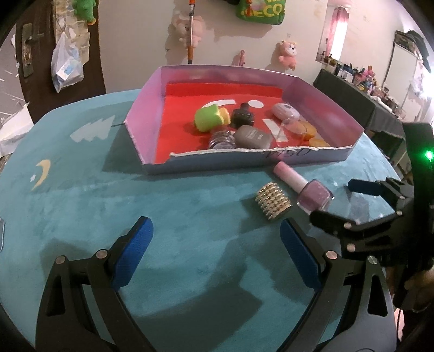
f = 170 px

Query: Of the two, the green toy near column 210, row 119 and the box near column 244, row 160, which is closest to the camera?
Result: The box sits closer.
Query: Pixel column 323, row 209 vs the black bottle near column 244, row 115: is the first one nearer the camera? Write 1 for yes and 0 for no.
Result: 1
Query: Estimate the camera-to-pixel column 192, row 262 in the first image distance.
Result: Roughly 12.0 centimetres from the viewpoint.
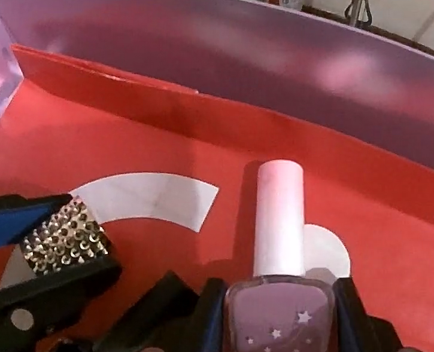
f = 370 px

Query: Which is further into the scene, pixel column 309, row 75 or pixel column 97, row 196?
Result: It's pixel column 97, row 196.
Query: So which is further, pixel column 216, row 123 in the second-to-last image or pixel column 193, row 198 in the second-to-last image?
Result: Looks like pixel column 216, row 123 in the second-to-last image.
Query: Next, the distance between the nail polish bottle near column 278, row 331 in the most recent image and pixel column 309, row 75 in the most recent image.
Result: Close to 8.0 centimetres.
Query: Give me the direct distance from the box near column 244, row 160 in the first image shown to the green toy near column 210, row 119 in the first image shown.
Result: Best guess: 7.8 centimetres.
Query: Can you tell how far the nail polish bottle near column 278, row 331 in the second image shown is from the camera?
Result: Its depth is about 9.9 centimetres.
